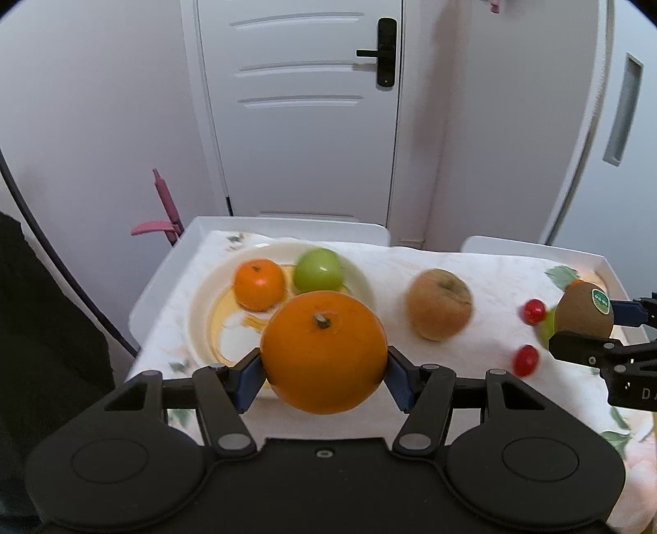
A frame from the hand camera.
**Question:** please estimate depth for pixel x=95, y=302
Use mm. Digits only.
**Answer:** 680

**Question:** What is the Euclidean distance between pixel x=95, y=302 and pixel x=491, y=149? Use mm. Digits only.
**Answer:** 1125

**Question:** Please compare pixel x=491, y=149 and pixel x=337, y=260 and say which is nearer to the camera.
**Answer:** pixel x=337, y=260

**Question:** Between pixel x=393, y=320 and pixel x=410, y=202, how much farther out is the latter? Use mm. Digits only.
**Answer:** 979

